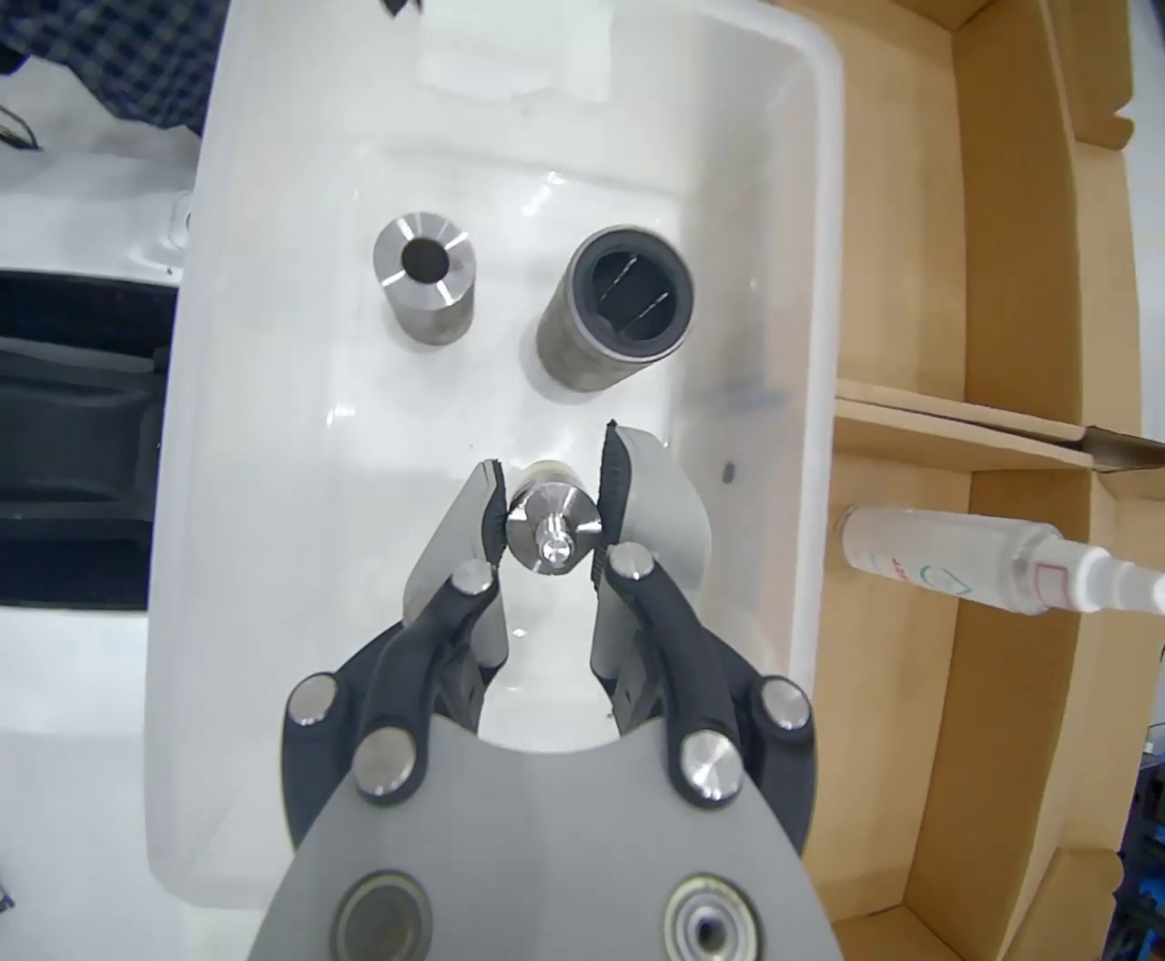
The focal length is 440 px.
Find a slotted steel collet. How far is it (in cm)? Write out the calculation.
Position in the image: (427, 277)
Edge pixels: (386, 296), (475, 258)
Size in pixels = √((475 − 386)² + (296 − 258)²) = 97 px
Physical size ≈ 3.6 cm
Depth = focal length × physical size / size in pixels = 440 × 3.6 / 97 = 16.3 cm
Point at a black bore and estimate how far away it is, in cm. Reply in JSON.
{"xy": [619, 303], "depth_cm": 18.6}
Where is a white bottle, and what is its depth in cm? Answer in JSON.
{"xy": [963, 556], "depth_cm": 18.3}
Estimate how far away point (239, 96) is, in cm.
11.1
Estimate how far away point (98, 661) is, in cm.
37.7
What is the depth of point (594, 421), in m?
0.23
